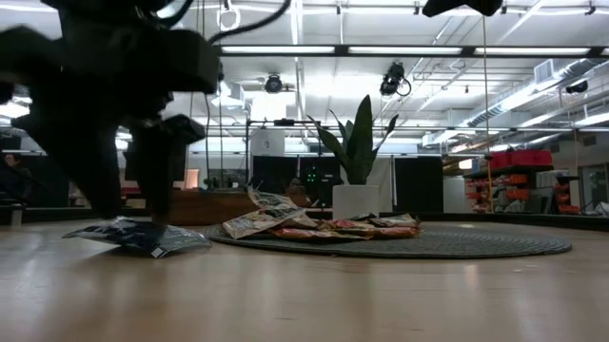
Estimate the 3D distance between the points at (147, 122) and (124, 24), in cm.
7.7
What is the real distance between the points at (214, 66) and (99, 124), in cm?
9.4
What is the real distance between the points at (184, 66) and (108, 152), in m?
0.07
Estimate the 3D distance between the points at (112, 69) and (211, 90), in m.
0.07
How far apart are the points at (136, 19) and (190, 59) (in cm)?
8.9
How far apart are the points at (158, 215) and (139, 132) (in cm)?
8.0
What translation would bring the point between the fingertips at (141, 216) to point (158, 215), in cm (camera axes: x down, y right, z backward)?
0.3, 0.1, -2.5
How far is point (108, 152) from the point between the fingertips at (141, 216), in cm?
5.4
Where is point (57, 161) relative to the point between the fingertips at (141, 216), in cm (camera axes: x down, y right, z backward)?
-4.0, -3.6, 3.2
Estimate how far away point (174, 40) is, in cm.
21.5
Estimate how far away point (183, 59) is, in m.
0.21
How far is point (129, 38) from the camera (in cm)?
22.3
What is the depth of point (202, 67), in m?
0.23
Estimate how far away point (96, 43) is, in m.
0.22
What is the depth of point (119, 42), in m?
0.22
